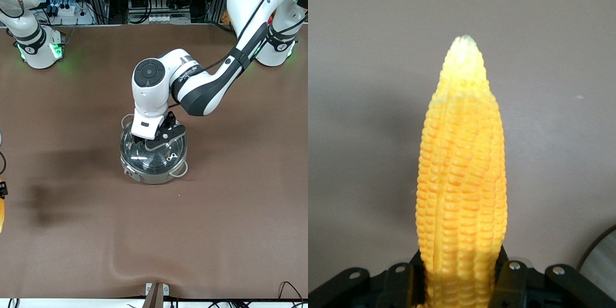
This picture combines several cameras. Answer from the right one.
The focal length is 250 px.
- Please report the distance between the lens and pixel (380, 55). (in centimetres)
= 29.2
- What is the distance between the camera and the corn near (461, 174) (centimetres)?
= 10.1
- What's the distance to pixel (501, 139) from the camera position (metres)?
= 0.107
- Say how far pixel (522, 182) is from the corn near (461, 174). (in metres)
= 0.221
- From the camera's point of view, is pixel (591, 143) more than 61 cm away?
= No.
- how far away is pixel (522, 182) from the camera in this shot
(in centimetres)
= 30.6
